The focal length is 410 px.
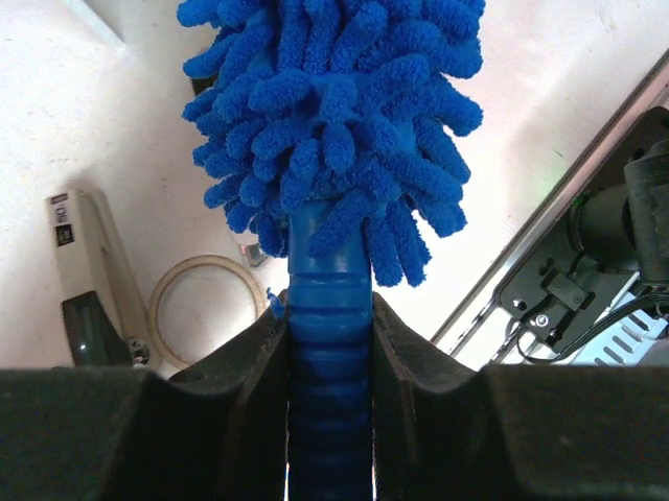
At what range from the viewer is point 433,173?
0.11 meters

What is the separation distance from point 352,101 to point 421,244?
0.04m

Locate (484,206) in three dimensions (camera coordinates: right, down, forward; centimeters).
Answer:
(11.8, -3.5, 32.3)

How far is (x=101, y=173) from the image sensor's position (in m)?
0.33

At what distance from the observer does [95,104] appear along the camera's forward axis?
1.087 ft

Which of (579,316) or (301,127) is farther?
(579,316)

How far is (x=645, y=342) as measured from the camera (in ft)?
1.03

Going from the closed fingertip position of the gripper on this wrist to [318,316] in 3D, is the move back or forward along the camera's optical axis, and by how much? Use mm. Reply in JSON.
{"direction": "back", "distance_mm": 34}

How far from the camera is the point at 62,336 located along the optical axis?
12.81 inches

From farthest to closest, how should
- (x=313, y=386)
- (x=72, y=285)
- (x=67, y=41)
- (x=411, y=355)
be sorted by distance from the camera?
(x=67, y=41)
(x=72, y=285)
(x=313, y=386)
(x=411, y=355)

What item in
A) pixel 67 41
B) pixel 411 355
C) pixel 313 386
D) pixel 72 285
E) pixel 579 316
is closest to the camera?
pixel 411 355

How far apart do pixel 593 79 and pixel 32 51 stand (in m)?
0.46

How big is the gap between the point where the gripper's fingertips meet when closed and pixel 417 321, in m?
0.19

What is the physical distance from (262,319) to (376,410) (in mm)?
39

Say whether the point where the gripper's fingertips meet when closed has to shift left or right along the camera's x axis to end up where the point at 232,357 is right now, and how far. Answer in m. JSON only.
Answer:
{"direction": "left", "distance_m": 0.020}

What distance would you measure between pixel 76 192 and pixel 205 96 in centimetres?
23.4

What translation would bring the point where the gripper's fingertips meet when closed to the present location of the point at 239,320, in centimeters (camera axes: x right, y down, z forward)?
(-7.3, 3.8, 17.4)

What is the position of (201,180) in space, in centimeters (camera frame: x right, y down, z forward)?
(-10.7, -5.6, 32.8)

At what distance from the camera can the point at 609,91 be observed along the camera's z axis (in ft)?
1.06

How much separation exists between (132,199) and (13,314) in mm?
133

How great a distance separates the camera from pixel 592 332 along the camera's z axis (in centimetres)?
30.3

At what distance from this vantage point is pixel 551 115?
0.33 meters

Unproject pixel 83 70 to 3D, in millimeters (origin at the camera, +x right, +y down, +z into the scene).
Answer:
(-206, -147, 332)

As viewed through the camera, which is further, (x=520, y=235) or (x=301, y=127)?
(x=520, y=235)

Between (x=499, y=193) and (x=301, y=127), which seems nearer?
(x=301, y=127)

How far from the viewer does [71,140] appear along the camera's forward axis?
33.1 cm
